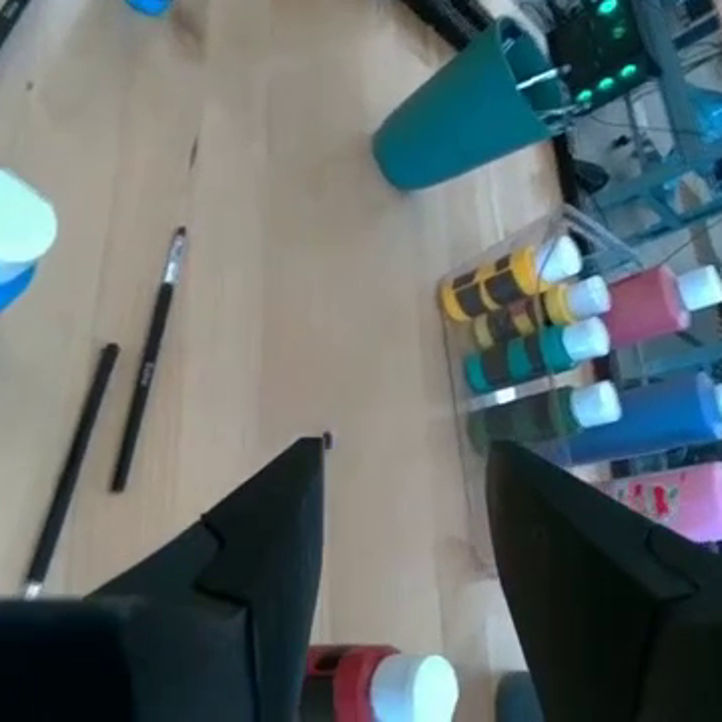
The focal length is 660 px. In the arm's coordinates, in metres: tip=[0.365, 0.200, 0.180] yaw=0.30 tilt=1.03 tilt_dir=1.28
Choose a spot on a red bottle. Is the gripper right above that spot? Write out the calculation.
Red bottle: pixel (386, 686)
Where the gripper would land: (16, 570)
Offset right in the image: about 0.112 m
Offset up in the image: about -0.038 m
Image right, in the arm's axes = (cos(yaw), sin(yaw)) = (cos(0.30), sin(0.30)) = (0.955, 0.296)
Image up, in the arm's axes = (-sin(yaw), cos(yaw)) = (-0.296, 0.955)
Move = offset right * image right + offset up * image up = 0.112 * (0.955, 0.296) + (-0.038) * (-0.296, 0.955) = (0.118, -0.003) m
Target = tip + move = (0.365, 0.200) + (0.118, -0.003) = (0.483, 0.197) m
Distance to move = sqrt(0.118^2 + (-0.003)^2) = 0.118 m
Lined up (within 0.02 m)? 0.118 >= 0.02, so no
